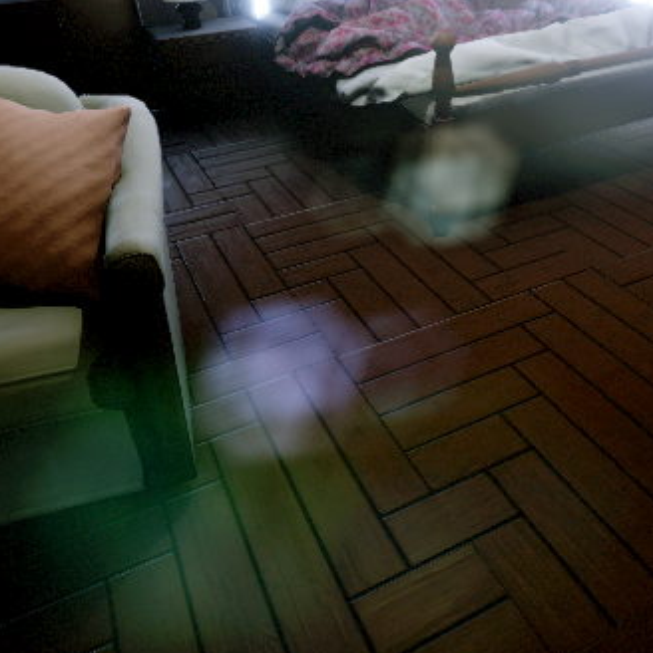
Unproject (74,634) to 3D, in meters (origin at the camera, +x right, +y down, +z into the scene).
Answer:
(-0.48, 0.59, 1.35)

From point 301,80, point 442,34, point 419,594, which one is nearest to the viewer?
point 419,594

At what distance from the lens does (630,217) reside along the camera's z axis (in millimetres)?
2470

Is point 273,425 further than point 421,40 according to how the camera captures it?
No

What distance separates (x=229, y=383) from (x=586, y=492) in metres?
1.00

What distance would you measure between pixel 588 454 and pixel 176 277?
155 cm

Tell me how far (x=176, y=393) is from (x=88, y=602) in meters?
0.45

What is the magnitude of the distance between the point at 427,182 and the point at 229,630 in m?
2.13

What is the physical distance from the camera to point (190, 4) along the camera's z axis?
351cm

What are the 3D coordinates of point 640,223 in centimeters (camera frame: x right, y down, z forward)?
(126, -41, 242)

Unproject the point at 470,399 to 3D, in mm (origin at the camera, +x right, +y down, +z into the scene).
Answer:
(402, 193, 1744)

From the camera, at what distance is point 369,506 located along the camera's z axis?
1.50 m

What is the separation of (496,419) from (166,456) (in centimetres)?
83

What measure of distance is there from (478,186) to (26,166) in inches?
78.5

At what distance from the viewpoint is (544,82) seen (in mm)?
2260

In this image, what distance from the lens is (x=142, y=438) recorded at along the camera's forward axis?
1442mm

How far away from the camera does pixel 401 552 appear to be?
55.2 inches

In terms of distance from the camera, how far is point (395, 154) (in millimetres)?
3208

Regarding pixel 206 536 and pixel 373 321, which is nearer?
pixel 206 536

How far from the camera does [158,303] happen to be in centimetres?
124

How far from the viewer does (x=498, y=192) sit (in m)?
2.76

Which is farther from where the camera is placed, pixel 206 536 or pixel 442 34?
pixel 442 34

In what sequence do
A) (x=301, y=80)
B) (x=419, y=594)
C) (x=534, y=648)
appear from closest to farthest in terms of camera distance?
1. (x=534, y=648)
2. (x=419, y=594)
3. (x=301, y=80)
